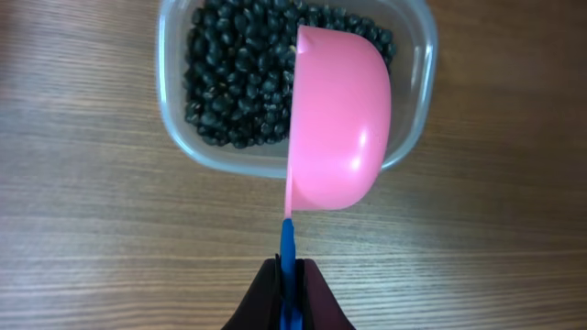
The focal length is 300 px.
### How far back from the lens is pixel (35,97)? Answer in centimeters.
21.1cm.

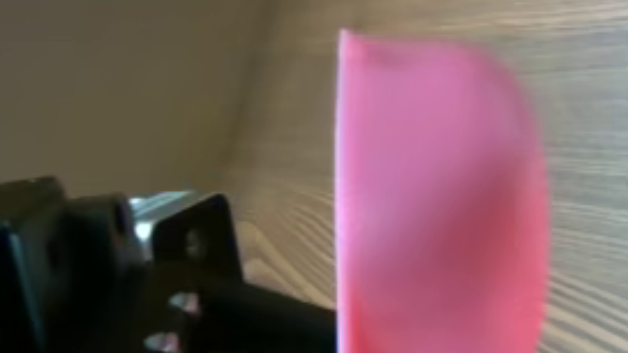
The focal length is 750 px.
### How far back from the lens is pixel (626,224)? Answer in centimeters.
31.4cm.

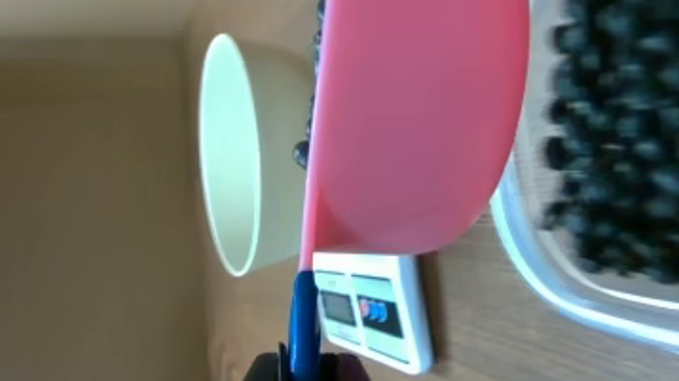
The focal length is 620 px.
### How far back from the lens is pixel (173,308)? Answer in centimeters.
115.5cm.

